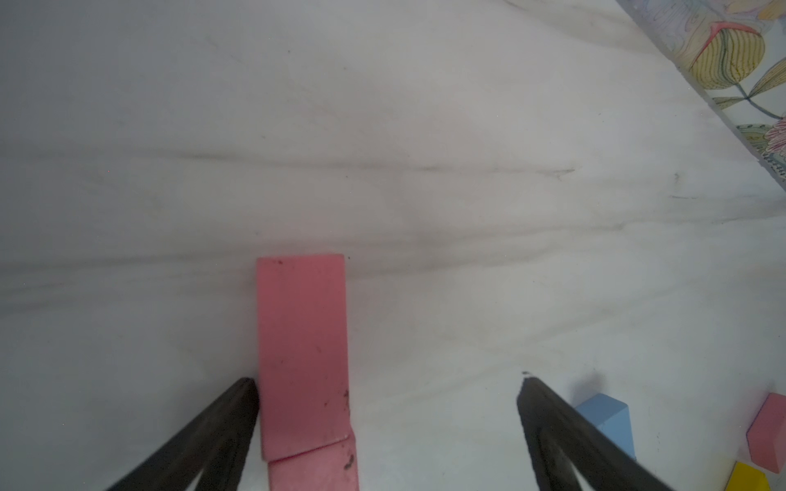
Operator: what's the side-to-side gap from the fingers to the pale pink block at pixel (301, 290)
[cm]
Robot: 2.9 centimetres to the left
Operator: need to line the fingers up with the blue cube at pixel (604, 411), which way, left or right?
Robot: right
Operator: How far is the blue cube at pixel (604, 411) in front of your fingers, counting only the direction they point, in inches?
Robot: 1.3 inches
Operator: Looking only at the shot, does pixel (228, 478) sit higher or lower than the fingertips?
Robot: lower
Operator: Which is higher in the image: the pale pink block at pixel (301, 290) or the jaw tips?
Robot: the pale pink block at pixel (301, 290)
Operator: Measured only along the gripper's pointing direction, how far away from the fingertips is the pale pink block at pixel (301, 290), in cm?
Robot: 1.2 centimetres
